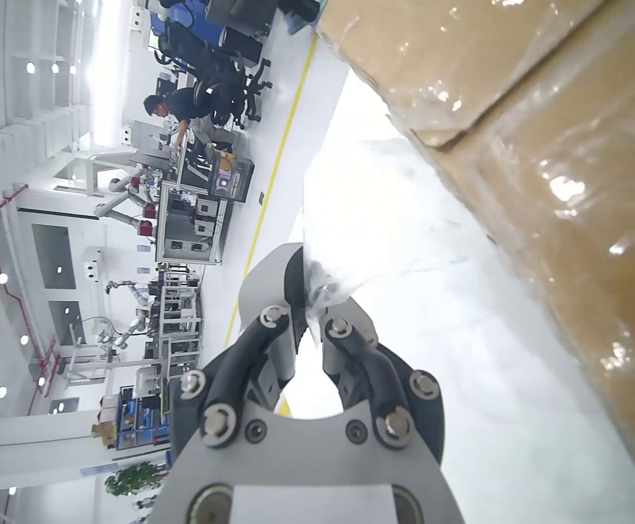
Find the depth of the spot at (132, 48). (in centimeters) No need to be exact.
520 cm or so.

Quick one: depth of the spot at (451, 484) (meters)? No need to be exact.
The spot at (451, 484) sits about 0.20 m away.

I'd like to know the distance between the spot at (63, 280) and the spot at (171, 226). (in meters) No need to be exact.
Somewhere around 5.66 m.

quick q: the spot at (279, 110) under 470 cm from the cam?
yep

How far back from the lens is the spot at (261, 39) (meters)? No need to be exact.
Approximately 2.85 m.

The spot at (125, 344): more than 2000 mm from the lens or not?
yep

